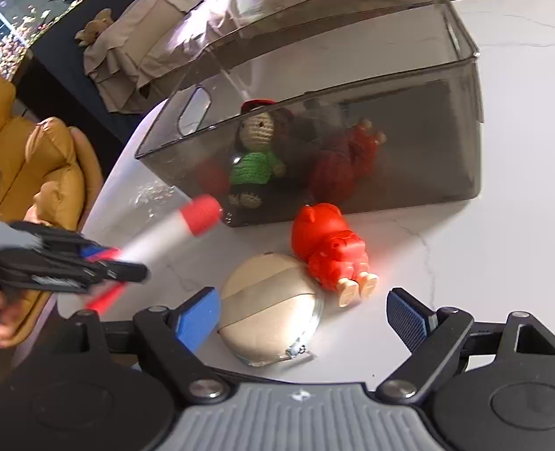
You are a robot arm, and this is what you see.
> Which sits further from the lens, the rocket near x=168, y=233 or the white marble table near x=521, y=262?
rocket
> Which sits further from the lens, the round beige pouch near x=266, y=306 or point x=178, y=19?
point x=178, y=19
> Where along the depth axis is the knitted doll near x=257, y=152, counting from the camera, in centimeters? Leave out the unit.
26
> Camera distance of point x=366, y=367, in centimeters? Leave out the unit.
23
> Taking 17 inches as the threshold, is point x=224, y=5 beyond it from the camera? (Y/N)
Y
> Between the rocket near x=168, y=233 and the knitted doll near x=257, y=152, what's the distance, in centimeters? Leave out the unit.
11
